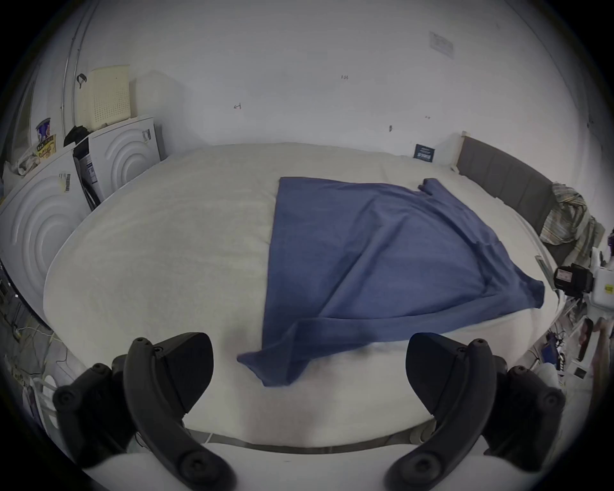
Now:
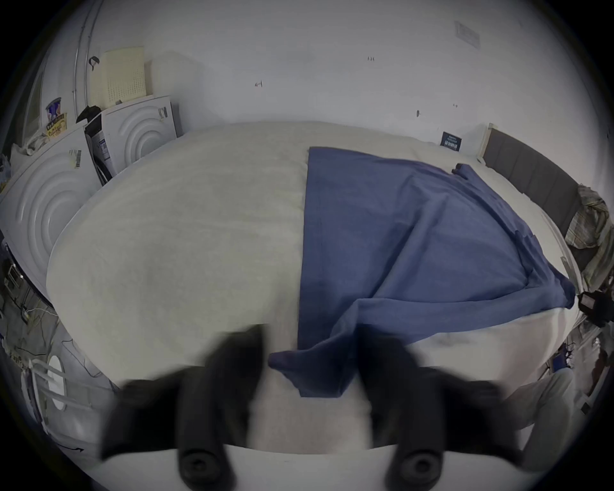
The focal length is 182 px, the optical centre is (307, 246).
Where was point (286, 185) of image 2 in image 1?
[256, 221]
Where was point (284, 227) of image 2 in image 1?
[252, 261]
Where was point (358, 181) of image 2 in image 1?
[320, 211]
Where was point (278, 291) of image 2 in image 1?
[247, 314]
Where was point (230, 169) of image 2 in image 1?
[209, 203]
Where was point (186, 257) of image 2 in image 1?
[177, 288]
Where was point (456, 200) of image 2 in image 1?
[415, 220]
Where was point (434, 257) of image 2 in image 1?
[382, 279]
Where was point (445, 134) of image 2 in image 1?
[418, 146]
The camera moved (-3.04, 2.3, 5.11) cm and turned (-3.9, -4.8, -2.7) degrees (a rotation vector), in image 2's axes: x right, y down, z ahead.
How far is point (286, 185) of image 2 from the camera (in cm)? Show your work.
Same point in image 1: (256, 221)
Lens distortion: small
With the camera's turn undone = (256, 221) rotated by (3.9, 4.8, 2.7) degrees = (273, 207)
Disparity in y = 207 - 185 = 22 px
Pixels from centre = 207 - 246 = -39 px
Depth = (focal length * move down - pixels from centre * move ahead) / disparity = (182 * 2.3 - (-39) * 5.11) / 22 = (418.6 - (-199.29)) / 22 = 617.89 / 22 = 28.1 cm
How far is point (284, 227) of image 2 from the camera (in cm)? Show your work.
Same point in image 1: (252, 261)
Lens distortion: small
With the camera's turn undone = (252, 261) rotated by (3.9, 4.8, 2.7) degrees = (268, 246)
Disparity in y = 246 - 227 = 19 px
Pixels from centre = 246 - 246 = 0 px
Depth = (focal length * move down - pixels from centre * move ahead) / disparity = (182 * 2.3 - 0 * 5.11) / 19 = (418.6 - 0) / 19 = 418.6 / 19 = 22.0 cm
